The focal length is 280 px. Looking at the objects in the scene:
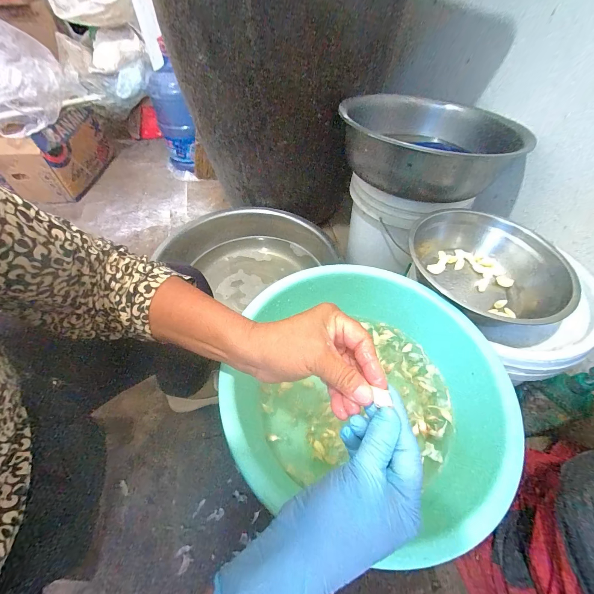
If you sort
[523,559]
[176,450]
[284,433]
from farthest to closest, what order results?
[176,450] > [523,559] > [284,433]

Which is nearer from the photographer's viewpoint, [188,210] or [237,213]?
[237,213]

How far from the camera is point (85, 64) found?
1.35 m

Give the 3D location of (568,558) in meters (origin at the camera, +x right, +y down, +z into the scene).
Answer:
(0.359, 0.346, 0.374)

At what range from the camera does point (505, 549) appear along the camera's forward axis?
20.05 inches

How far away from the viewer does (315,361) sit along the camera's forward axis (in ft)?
0.73

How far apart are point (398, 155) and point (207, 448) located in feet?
2.47

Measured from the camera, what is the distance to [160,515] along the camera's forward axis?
1.951 ft

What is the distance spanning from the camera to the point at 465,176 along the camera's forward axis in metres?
0.53

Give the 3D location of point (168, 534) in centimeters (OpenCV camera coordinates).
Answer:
(-25.9, 48.2, 57.3)

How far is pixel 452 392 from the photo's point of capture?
415 mm

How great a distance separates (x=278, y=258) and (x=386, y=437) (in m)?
0.81

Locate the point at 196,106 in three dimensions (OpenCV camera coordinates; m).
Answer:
(-0.286, -0.540, 0.803)

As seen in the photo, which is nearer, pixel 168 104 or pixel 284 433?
pixel 284 433

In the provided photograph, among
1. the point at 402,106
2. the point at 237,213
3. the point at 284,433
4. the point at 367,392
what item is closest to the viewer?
the point at 367,392

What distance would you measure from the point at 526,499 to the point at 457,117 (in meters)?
0.91

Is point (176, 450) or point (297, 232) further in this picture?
point (297, 232)

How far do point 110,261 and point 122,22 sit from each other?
172.0 centimetres

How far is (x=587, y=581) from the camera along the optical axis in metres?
0.34

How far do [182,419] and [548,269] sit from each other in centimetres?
82.2

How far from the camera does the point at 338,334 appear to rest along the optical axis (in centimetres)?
24.9

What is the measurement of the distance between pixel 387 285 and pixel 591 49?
879mm

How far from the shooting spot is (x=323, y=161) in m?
0.79
